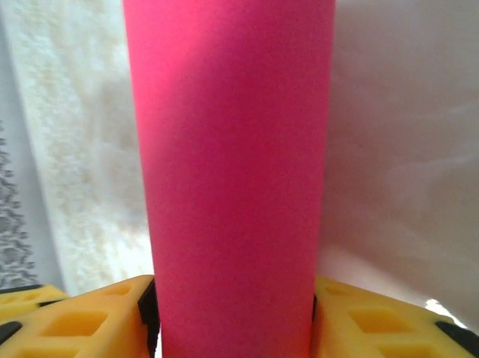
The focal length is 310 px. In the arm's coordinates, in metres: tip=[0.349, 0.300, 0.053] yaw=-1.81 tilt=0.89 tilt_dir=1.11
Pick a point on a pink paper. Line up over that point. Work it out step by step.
Pink paper: pixel (235, 178)
Spot straight below the gripper: (228, 289)
Offset right in the image ≈ 0.017 m
Offset up in the image ≈ 0.042 m
Image right, in the arm's axes = (cos(yaw), sin(yaw)) = (cos(-1.81), sin(-1.81)) = (-0.237, -0.972)
Image up, in the arm's axes = (-sin(yaw), cos(yaw)) = (0.972, -0.237)
Move = offset right * image right + offset up * image up = 0.017 * (-0.237, -0.972) + 0.042 * (0.972, -0.237) = (0.037, -0.026) m
Target = tip + move = (0.349, 0.300) + (0.037, -0.026) = (0.386, 0.274) m
Length of the move = sqrt(0.037^2 + (-0.026)^2) = 0.045 m
Already lined up (within 0.02 m)? 0.045 >= 0.02, so no
